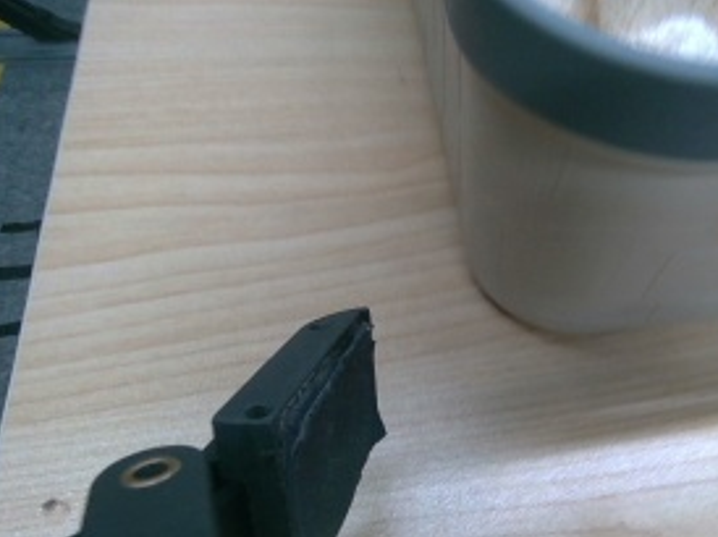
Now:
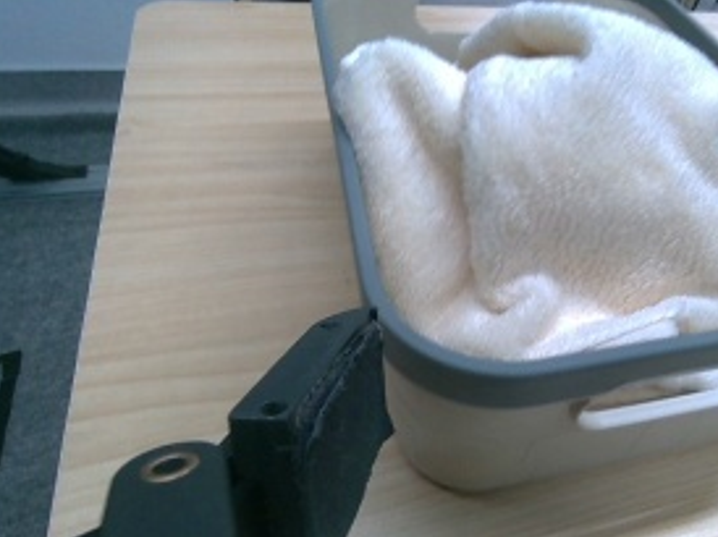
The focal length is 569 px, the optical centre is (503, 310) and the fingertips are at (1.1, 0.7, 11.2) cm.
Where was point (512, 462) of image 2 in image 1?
[633, 290]
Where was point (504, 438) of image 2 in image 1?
[639, 239]
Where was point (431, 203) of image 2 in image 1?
out of view
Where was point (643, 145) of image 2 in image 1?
out of view
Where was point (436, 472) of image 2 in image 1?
[518, 305]
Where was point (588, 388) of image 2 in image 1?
out of view
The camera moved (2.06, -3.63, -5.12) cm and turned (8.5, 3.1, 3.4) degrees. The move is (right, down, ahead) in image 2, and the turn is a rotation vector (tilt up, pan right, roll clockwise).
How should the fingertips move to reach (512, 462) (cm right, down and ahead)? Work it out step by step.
Same point in image 1: (633, 290)
Lens distortion: small
Corrected for the turn = (633, 290) rotated by (-8.5, -3.1, -3.4) degrees = (603, 368)
Disparity in y = 368 − 462 = -94 px
Pixels from centre = 368 − 310 = 58 px
Depth = (focal length × move down − pixels from centre × move ahead) / disparity = (569 × (-3.63) − 58 × (-5.12)) / (-94) = (-2065.47 − (-296.96)) / (-94) = -1768.51 / (-94) = 18.8 cm
Right of the camera = (x − centre x) × depth / focal length = (512 − 503) × 18.8 / 569 = 0.3 cm
Down from the camera = (y − centre y) × depth / focal length = (462 − 310) × 18.8 / 569 = 5.0 cm
Offset = (right, down, depth) − fingertips = (0.3, 5.0, 18.8) − (1.1, 0.7, 11.2) = (-0.8, 4.3, 7.6) cm
Is that point where the fingertips would close? no
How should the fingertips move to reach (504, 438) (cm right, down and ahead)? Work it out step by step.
Same point in image 1: (639, 239)
Lens distortion: small
Corrected for the turn = (639, 239) rotated by (-8.5, -3.1, -3.4) degrees = (604, 317)
Disparity in y = 317 − 438 = -121 px
Pixels from centre = 317 − 310 = 7 px
Depth = (focal length × move down − pixels from centre × move ahead) / disparity = (569 × (-3.63) − 7 × (-5.12)) / (-121) = (-2065.47 − (-35.84)) / (-121) = -2029.63 / (-121) = 16.8 cm
Right of the camera = (x − centre x) × depth / focal length = (504 − 503) × 16.8 / 569 = 0.0 cm
Down from the camera = (y − centre y) × depth / focal length = (438 − 310) × 16.8 / 569 = 3.8 cm
Offset = (right, down, depth) − fingertips = (0.0, 3.8, 16.8) − (1.1, 0.7, 11.2) = (-1.1, 3.1, 5.6) cm
Is that point where the fingertips would close? no
